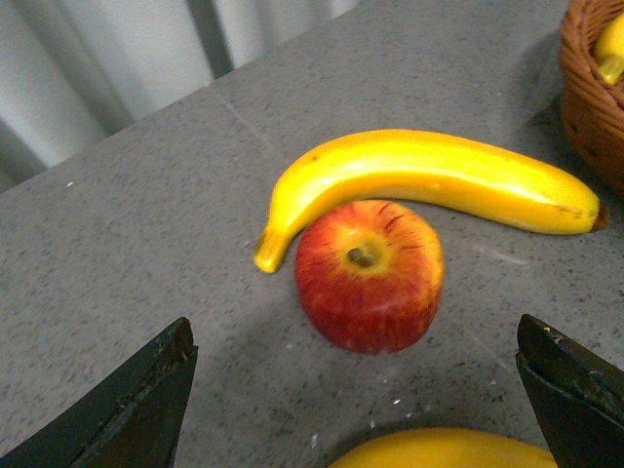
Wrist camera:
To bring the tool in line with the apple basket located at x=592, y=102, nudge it right.
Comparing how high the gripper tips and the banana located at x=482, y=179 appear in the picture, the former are lower.
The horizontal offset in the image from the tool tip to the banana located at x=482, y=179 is 0.085 m to the right.
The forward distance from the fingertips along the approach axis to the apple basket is 0.130 m.
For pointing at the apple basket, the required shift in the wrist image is up.
